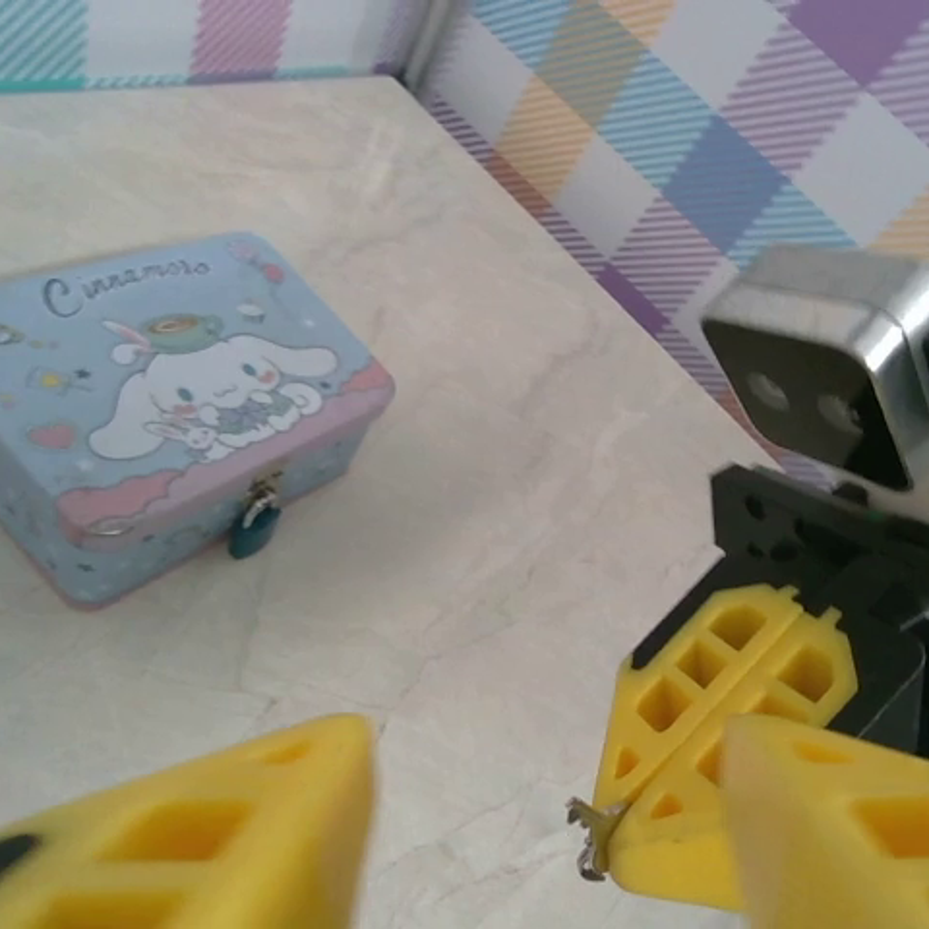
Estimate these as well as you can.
Query: To crop the tiny bluish padlock @ (x=252, y=517) out of the photo while keeping the key @ (x=597, y=833), which edge should you trim from: bottom or top?
1) top
2) bottom
Result: 1) top
Query: If the key @ (x=597, y=833) and the tiny bluish padlock @ (x=252, y=517) traded places, would the tiny bluish padlock @ (x=252, y=517) then be on the left or right of the key @ (x=597, y=833) in the photo?
1) left
2) right
Result: 2) right
Query: If two balls were rolled at equal speed straight from the camera, one to the key @ (x=597, y=833) and one to the tiny bluish padlock @ (x=252, y=517), which object would be hit later, the key @ (x=597, y=833) or the tiny bluish padlock @ (x=252, y=517)?
1) the key
2) the tiny bluish padlock
Result: 2) the tiny bluish padlock
